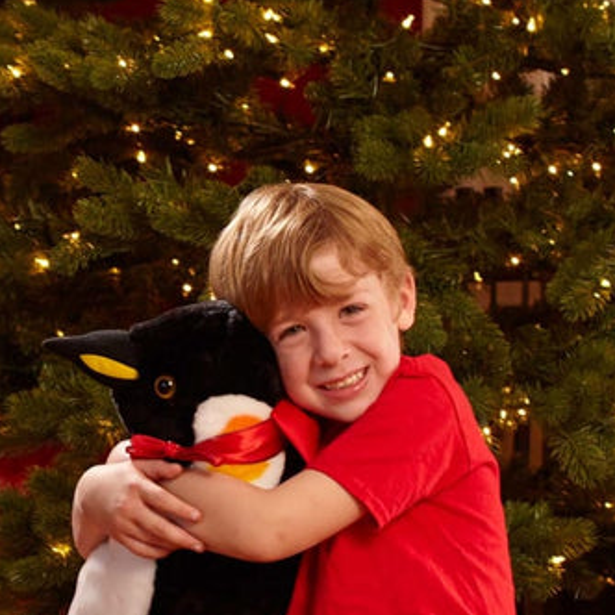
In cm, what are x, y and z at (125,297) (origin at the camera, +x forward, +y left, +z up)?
(249, 22, 1)

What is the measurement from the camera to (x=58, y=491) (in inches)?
88.1

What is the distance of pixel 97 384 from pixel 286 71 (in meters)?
0.42

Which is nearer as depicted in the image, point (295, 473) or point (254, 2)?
point (295, 473)

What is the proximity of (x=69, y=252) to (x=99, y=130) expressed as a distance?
7.0 inches

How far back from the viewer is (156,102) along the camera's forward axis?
7.76 ft

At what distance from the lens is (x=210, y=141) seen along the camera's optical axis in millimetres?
2408

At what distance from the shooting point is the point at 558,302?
226 cm

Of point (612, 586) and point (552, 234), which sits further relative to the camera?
point (612, 586)

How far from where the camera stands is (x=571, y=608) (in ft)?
10.3

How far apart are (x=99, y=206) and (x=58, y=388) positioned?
21 cm

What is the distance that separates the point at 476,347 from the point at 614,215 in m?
0.26

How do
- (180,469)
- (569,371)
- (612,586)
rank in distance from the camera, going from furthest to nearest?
(612,586) > (569,371) > (180,469)

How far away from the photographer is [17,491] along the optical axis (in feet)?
7.62

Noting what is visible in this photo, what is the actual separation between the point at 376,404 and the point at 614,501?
583 millimetres

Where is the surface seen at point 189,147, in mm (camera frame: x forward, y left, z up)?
(2441, 142, 193)

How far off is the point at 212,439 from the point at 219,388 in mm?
51

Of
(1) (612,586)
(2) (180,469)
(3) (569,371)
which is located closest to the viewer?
(2) (180,469)

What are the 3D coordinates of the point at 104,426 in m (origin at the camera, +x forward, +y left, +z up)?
(2.24, 0.22, -0.13)

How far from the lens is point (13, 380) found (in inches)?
99.4

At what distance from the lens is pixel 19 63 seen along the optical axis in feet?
7.88

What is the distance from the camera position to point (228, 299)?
195 centimetres

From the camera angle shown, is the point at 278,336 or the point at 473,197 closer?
the point at 278,336
